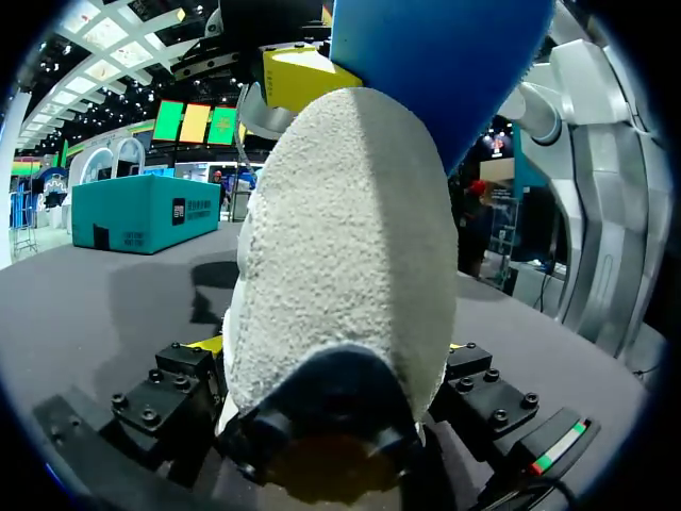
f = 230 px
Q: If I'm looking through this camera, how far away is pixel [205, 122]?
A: The depth is 415.4 centimetres.
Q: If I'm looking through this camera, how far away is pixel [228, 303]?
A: The depth is 19.7 centimetres.
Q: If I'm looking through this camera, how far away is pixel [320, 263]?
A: The depth is 4.8 centimetres.
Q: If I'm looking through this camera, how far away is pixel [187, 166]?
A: The depth is 438.0 centimetres.
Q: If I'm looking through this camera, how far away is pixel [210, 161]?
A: The depth is 449.4 centimetres.
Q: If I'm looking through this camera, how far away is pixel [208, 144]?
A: The depth is 436.3 centimetres.
